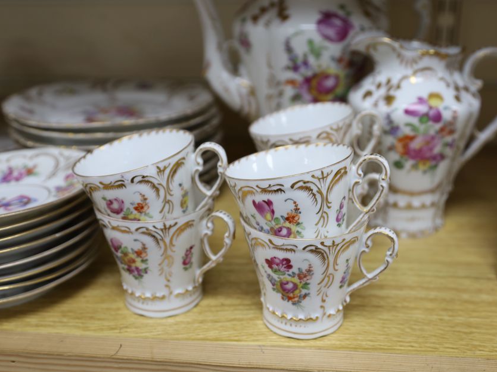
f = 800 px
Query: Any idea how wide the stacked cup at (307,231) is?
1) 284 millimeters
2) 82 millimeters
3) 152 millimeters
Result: 2)
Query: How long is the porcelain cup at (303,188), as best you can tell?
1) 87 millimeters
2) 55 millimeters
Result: 1)
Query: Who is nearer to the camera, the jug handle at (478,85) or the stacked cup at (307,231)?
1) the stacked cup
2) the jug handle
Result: 1)
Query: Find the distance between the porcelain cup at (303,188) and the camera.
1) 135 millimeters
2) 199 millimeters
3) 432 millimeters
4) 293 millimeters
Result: 3)
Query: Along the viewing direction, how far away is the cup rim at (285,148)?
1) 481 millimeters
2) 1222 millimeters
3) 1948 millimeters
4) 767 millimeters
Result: 1)
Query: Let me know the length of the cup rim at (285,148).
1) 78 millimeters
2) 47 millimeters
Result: 1)
